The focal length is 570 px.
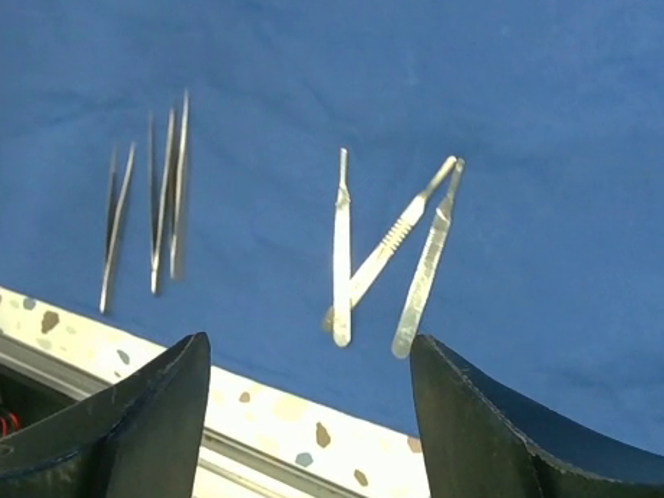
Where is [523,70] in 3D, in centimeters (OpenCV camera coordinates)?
(10.1, -9.4, 30.7)

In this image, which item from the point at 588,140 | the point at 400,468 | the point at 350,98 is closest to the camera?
the point at 588,140

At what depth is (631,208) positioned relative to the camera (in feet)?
0.97

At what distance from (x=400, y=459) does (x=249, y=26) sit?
293 mm

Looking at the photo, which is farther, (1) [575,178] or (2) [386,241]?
(2) [386,241]

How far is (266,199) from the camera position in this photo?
372mm

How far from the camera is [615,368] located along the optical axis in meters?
0.31

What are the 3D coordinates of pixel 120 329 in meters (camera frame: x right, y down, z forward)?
(-0.160, 0.061, 0.421)

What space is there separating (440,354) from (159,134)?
0.32 metres

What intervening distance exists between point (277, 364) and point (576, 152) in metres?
0.22

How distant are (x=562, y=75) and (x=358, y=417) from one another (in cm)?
23.2

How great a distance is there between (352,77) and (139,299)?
0.22 metres

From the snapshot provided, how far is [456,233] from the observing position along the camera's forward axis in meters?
0.33

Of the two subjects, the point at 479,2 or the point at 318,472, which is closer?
the point at 479,2

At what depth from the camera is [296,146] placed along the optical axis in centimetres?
35.9

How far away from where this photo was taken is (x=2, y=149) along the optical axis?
444mm

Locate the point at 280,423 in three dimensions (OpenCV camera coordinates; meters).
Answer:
(-0.037, 0.124, 0.397)

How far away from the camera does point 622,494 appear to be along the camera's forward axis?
0.05 metres

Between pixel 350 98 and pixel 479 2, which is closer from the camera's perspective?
pixel 479 2

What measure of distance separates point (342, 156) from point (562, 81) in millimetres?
126

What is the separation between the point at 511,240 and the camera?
0.32 m

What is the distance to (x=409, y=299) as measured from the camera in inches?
13.62

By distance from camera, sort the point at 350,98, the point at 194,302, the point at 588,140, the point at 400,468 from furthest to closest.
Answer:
the point at 194,302 > the point at 400,468 > the point at 350,98 > the point at 588,140
